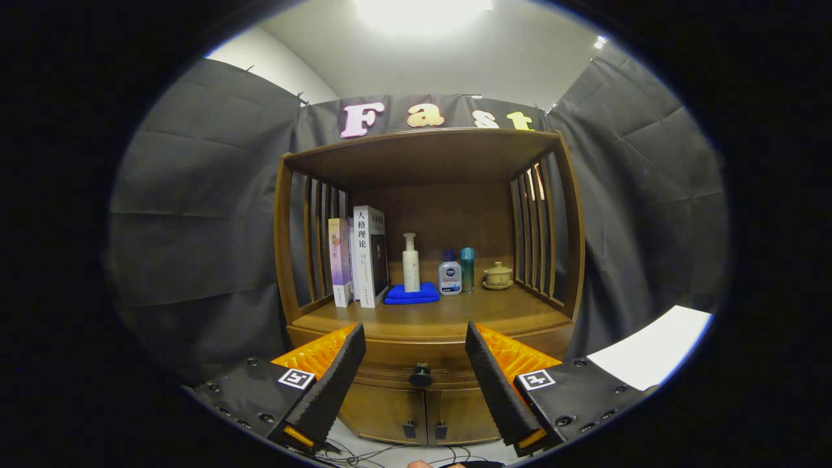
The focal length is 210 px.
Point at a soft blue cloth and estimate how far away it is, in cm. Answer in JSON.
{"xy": [426, 294], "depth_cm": 51.1}
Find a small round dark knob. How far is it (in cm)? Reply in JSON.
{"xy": [420, 379], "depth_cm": 27.6}
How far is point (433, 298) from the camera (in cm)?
50.3
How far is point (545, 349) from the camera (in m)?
0.28
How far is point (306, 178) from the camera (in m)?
0.45
